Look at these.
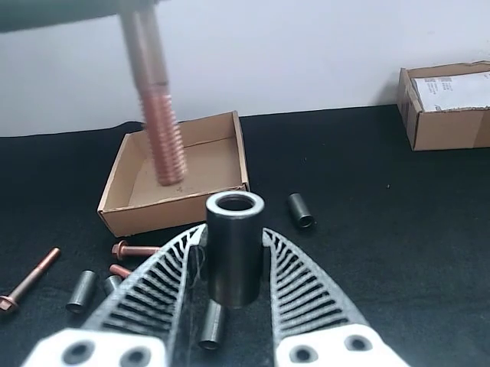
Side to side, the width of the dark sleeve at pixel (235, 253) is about two centimetres.
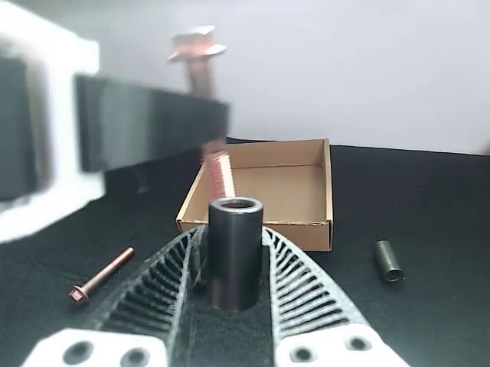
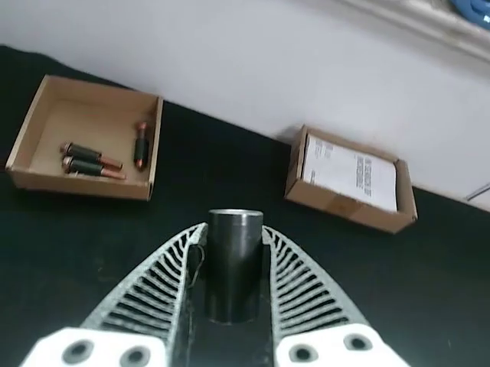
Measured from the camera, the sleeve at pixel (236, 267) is twelve centimetres away.
